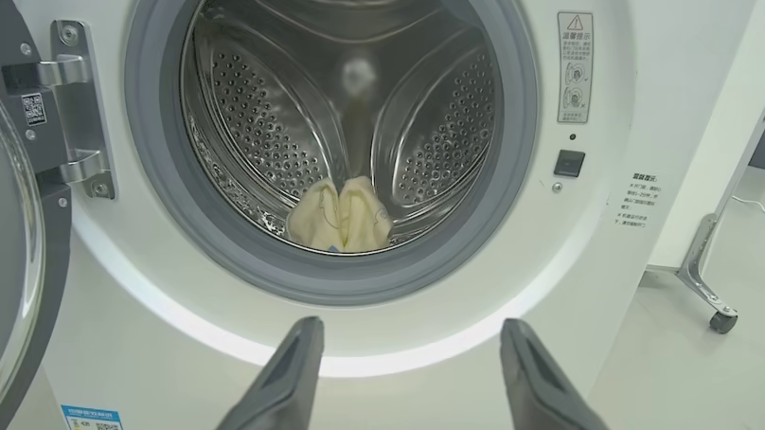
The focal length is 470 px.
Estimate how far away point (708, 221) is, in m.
1.202
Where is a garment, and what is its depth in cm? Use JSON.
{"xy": [339, 223], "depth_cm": 56.4}
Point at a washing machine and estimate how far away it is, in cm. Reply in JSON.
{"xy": [116, 88], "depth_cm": 35.0}
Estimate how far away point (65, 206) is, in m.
0.355
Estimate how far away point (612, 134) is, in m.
0.377
